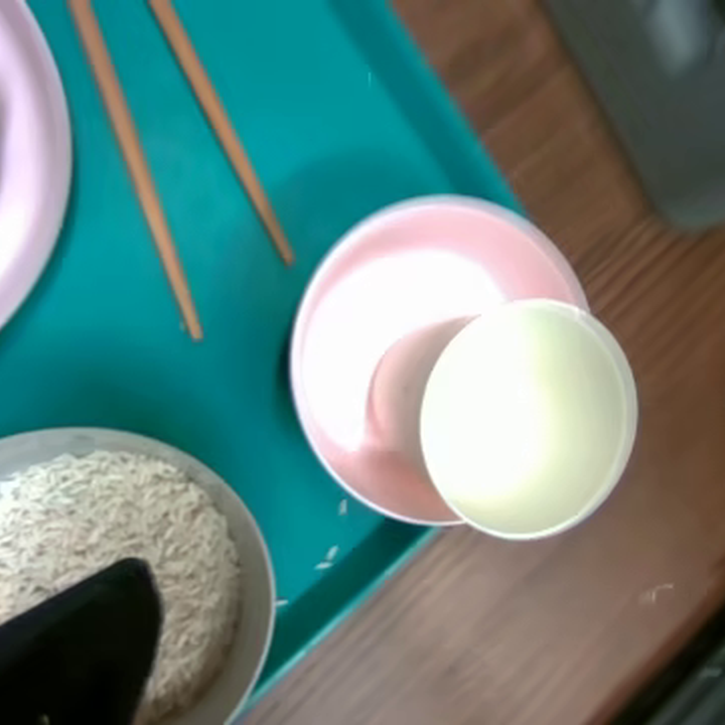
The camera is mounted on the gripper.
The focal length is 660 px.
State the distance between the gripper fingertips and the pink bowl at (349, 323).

15.6cm

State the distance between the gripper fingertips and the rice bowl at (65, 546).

19.0cm

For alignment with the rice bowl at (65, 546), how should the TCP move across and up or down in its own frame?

left by 13.4cm, down by 8.4cm

